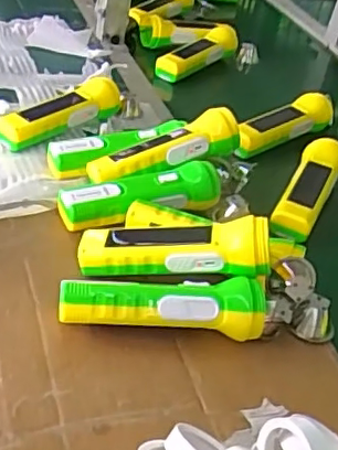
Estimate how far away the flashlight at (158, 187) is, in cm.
61.7
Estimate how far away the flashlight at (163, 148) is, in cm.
64.9
